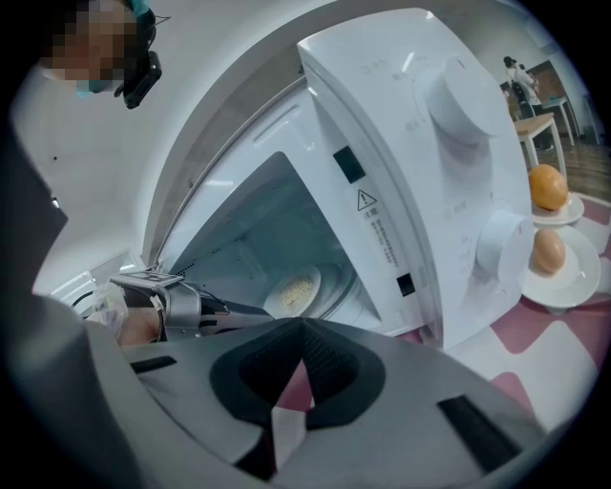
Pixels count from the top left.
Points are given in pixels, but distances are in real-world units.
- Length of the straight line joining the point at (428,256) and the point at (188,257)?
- 28.2 cm
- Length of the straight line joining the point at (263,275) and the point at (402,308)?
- 38.5 cm
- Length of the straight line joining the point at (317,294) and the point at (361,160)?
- 21.0 cm
